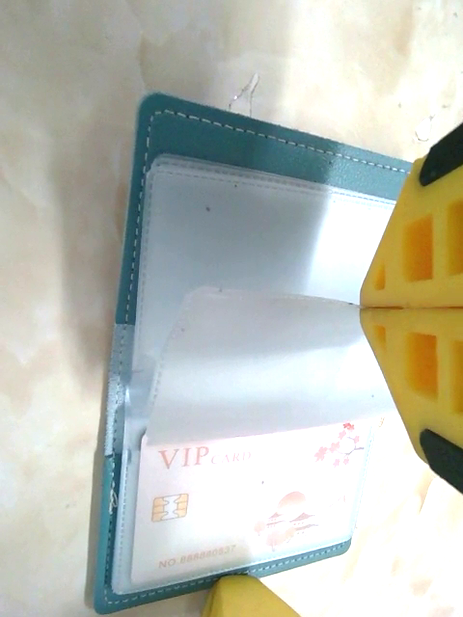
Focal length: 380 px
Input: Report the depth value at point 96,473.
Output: ~11.7 cm
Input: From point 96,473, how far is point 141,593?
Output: ~5.0 cm
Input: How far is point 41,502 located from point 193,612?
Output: ~7.8 cm
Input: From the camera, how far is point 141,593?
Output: ~12.9 cm
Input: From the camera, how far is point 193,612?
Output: ~14.3 cm
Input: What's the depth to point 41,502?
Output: ~11.2 cm
